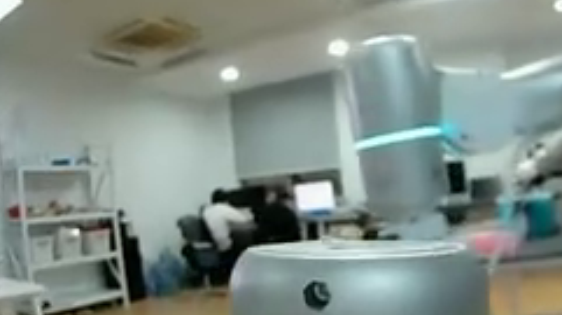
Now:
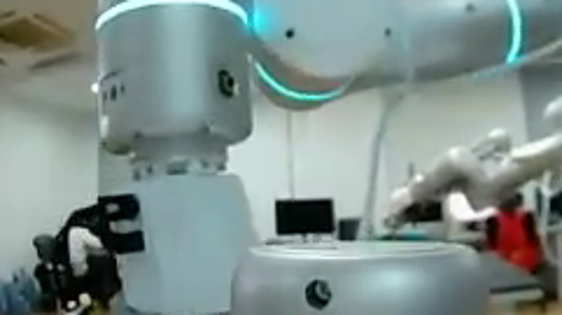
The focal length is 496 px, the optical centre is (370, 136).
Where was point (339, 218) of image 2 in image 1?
[472, 179]
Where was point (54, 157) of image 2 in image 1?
[191, 141]
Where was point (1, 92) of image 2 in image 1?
[133, 89]
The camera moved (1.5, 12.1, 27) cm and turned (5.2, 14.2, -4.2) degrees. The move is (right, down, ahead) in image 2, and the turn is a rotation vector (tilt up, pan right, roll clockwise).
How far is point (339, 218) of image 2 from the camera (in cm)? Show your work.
Same point in image 1: (472, 179)
Lens distortion: small
With the camera's turn undone = (472, 179) rotated by (-5.2, -14.2, 4.2) degrees = (343, 227)
Disparity in y = 227 - 218 = 9 px, too small to triangulate
Estimated depth ≈ 467.8 cm
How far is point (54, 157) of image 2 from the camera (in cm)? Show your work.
Same point in image 1: (191, 141)
Lens distortion: too large to triangulate
Estimated depth ≈ 469.5 cm
